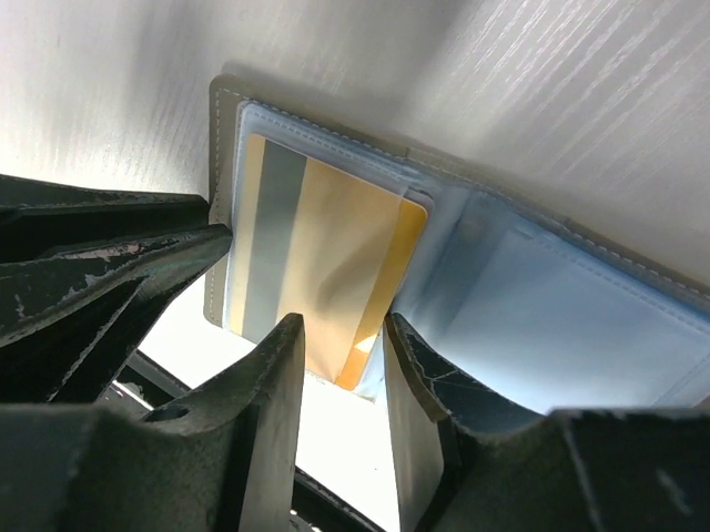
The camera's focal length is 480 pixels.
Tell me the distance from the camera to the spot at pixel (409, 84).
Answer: The camera is separated from the spot at pixel (409, 84) by 11.7 cm.
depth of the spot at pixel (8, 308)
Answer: The photo places the spot at pixel (8, 308) at a depth of 8.8 cm.
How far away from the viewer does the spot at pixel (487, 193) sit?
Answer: Relative to the camera, the spot at pixel (487, 193) sits at a depth of 12.2 cm.
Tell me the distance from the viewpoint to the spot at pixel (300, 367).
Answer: The spot at pixel (300, 367) sits 13.2 cm from the camera.
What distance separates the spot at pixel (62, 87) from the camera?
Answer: The scene depth at the spot at pixel (62, 87) is 15.9 cm.
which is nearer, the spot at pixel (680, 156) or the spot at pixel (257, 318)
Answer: In the depth comparison of the spot at pixel (680, 156) and the spot at pixel (257, 318), the closer one is the spot at pixel (680, 156).
